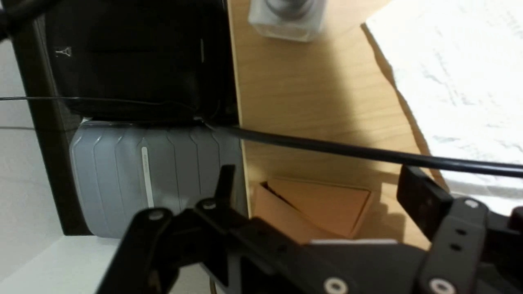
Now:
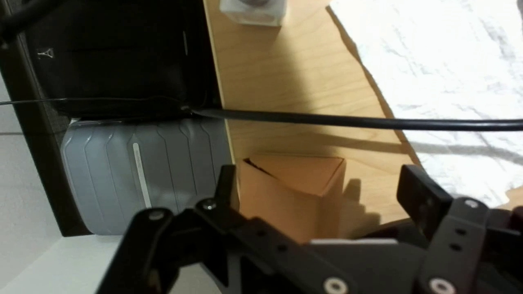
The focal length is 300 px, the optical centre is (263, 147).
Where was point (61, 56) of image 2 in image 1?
[80, 56]
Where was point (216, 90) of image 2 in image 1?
[230, 100]
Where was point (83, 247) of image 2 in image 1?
[84, 248]
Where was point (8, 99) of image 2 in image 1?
[23, 95]
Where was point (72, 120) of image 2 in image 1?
[84, 119]
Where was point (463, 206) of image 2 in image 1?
on the gripper
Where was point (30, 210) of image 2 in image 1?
[34, 206]
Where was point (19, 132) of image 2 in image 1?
[31, 127]
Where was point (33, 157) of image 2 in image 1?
[43, 153]
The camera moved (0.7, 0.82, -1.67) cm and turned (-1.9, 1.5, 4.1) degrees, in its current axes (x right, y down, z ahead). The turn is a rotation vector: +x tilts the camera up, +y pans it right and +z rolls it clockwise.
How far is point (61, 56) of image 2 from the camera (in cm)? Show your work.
In image 1: (80, 56)
Lens distortion: small
With the camera's turn undone = (80, 56) rotated by (1.9, -1.5, -4.1) degrees = (61, 57)
Disparity in y = 57 - 56 = 1 px, too small to triangulate
Estimated depth ~ 72.7 cm
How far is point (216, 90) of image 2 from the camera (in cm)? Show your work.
In image 1: (230, 100)
Lens distortion: small
With the camera's turn undone = (230, 100) rotated by (1.9, -1.5, -4.1) degrees = (218, 92)
Disparity in x = 218 - 216 = 2 px, too small to triangulate
Estimated depth ~ 74.7 cm
